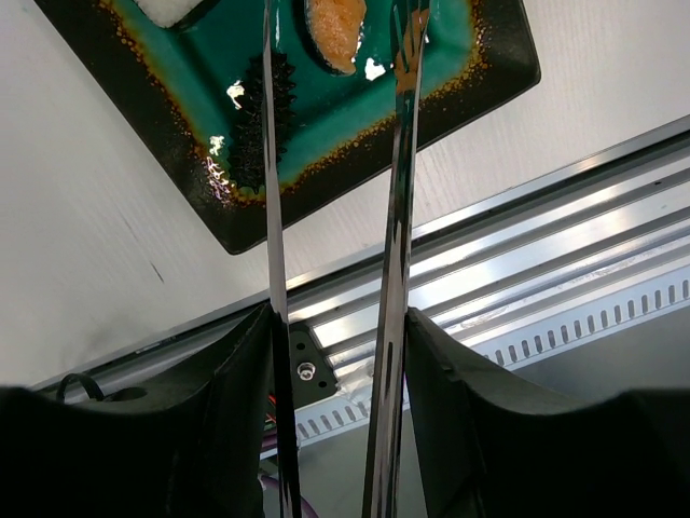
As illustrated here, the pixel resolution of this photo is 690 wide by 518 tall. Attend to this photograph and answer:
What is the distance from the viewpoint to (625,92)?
0.258m

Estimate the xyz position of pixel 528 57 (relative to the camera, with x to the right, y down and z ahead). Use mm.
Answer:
(98, -111, 225)

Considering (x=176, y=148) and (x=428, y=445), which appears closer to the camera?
(x=428, y=445)

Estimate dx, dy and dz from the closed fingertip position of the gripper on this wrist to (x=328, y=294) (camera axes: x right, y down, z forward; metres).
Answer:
(-0.011, 0.003, 0.154)

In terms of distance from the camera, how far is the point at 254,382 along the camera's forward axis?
109 mm

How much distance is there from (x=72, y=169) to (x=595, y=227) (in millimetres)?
347

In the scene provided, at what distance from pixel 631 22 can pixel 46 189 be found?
35.9 centimetres

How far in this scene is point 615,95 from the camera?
0.258 m

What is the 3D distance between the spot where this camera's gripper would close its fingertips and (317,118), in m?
0.135

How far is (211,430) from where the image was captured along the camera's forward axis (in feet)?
0.244

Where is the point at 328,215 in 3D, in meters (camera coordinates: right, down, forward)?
(-0.012, -0.031, 0.276)

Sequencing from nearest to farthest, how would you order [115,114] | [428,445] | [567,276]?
1. [428,445]
2. [115,114]
3. [567,276]

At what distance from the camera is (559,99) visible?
10.10 inches

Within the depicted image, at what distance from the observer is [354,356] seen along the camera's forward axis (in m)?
0.327

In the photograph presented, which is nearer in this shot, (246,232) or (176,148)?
(176,148)

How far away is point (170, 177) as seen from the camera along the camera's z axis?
23.0 cm

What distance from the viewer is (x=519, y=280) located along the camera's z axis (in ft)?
1.020

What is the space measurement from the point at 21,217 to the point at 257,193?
151 millimetres

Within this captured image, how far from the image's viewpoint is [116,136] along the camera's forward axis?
242 millimetres

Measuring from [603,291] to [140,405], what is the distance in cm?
34.5

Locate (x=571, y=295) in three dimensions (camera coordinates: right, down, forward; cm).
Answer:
(17.3, 2.5, 32.0)

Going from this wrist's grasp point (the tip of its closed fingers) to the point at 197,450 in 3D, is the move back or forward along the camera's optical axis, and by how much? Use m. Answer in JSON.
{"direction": "back", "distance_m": 0.081}

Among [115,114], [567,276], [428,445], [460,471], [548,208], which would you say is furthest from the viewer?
[567,276]

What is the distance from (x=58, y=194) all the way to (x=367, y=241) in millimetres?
194

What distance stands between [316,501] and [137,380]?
0.675 ft

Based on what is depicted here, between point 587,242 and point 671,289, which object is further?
point 671,289

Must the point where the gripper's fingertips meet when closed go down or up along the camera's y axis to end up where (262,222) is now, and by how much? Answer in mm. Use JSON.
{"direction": "up", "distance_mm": 43}
